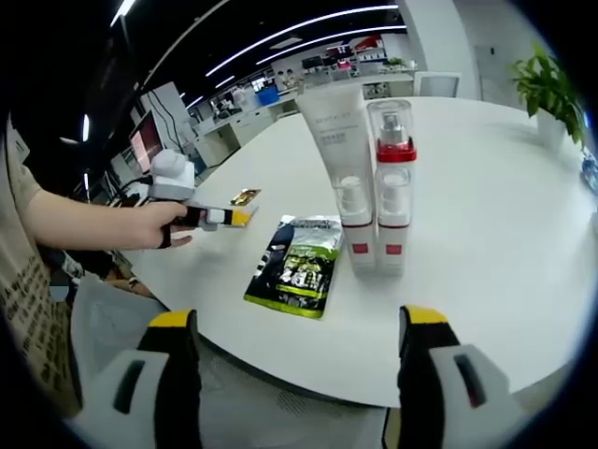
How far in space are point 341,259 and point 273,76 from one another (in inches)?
226.40

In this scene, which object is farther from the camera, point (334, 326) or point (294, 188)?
point (294, 188)

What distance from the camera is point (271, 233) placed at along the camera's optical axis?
32.8 centimetres

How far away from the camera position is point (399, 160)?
142mm

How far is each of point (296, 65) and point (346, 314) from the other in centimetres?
565.4

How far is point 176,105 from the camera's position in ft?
10.824

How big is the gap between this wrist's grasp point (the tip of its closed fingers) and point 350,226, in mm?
72

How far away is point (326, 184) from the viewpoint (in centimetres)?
37.7

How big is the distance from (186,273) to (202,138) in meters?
3.686

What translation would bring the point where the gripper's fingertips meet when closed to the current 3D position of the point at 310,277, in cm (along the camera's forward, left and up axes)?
(10.5, -0.5, -1.1)

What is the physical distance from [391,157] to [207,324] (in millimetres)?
297

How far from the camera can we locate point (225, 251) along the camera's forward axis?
0.338 metres

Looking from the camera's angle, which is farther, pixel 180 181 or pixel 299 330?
pixel 180 181

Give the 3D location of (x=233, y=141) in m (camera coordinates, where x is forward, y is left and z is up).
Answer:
(3.530, 1.279, 1.618)

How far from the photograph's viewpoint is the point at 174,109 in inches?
129.59

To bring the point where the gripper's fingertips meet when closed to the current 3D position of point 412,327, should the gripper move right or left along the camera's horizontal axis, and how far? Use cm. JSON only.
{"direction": "right", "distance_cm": 4.3}

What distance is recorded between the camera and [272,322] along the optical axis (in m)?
0.208

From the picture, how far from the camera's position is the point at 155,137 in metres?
0.518

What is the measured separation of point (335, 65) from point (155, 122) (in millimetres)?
4766

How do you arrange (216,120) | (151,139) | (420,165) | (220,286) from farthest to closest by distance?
(216,120) > (151,139) > (420,165) > (220,286)

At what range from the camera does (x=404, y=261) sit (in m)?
0.172

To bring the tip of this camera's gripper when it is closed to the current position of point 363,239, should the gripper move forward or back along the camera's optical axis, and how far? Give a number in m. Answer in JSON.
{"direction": "forward", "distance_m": 0.042}

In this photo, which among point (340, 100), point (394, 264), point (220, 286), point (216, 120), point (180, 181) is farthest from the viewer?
point (216, 120)

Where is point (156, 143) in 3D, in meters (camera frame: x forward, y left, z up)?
(0.535, 0.512, 0.288)

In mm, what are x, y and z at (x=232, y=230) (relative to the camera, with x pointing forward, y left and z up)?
(380, 131, -15)

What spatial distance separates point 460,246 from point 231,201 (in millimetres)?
480

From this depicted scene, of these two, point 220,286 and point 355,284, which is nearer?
point 355,284
